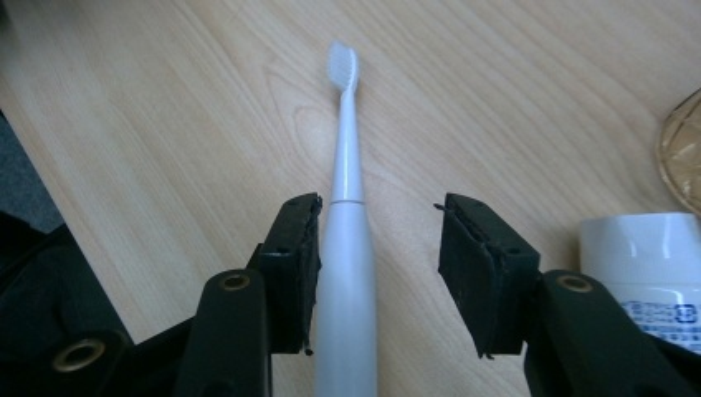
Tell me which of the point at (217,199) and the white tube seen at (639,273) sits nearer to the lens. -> white tube seen at (639,273)
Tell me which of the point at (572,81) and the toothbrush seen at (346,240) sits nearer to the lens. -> toothbrush seen at (346,240)
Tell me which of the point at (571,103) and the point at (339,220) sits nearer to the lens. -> point at (339,220)
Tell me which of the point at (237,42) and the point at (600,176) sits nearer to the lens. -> point at (600,176)
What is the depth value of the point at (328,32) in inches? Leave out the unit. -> 7.9
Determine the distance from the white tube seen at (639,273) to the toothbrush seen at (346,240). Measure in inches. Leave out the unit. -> 4.2
